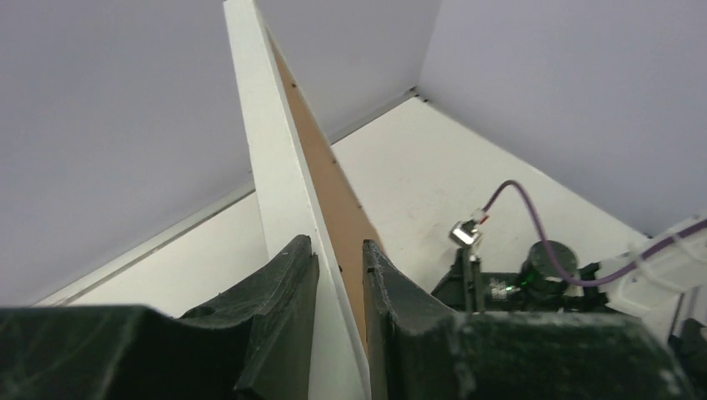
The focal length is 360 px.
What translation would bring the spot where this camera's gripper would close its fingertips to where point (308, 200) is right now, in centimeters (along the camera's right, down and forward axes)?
(-1.4, -1.9, 0.9)

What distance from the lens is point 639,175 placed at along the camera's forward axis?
0.74 metres

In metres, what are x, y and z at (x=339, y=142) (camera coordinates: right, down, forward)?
(-0.025, -0.130, 0.762)

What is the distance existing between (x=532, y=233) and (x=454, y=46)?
49.4 cm

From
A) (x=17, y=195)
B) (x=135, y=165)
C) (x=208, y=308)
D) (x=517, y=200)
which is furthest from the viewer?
(x=517, y=200)

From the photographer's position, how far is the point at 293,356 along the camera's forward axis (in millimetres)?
89

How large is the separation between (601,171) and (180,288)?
87.1cm

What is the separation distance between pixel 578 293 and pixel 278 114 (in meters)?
0.46

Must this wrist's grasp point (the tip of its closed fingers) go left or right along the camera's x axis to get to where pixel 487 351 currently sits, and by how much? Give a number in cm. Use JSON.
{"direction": "right", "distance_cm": 1.7}

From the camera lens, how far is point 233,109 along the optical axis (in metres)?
0.58

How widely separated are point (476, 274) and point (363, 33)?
490mm

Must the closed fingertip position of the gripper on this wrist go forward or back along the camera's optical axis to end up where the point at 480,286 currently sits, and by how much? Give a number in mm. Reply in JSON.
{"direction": "forward", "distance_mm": 327}

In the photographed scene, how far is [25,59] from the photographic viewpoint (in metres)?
0.34

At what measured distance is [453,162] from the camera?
0.78 meters

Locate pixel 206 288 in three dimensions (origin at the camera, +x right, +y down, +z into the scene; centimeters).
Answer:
(-21.6, 12.5, 53.5)

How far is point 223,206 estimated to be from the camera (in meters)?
0.63

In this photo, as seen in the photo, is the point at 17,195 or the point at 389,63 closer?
the point at 17,195

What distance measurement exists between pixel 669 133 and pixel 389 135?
531 millimetres

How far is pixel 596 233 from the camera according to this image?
71.3cm

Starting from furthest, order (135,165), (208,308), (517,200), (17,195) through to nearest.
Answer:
(517,200), (135,165), (17,195), (208,308)

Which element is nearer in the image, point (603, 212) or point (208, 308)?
point (208, 308)

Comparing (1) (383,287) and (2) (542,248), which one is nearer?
(1) (383,287)

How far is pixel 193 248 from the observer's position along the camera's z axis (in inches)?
22.47

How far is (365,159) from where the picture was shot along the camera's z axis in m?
0.74

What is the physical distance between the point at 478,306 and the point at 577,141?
0.55 m

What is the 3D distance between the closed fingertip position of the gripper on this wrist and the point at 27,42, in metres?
0.39

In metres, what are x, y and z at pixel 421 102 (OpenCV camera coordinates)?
(0.175, -0.256, 0.900)
